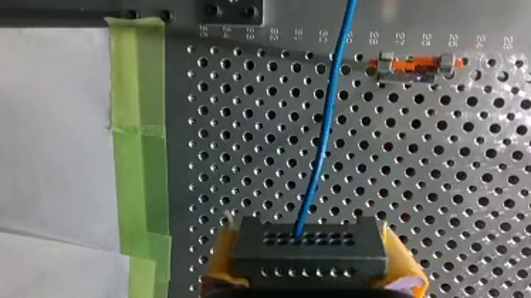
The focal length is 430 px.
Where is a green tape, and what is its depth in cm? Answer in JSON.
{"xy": [137, 34], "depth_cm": 36.4}
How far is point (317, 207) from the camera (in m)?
0.374
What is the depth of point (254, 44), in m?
0.351
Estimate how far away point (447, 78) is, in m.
0.336
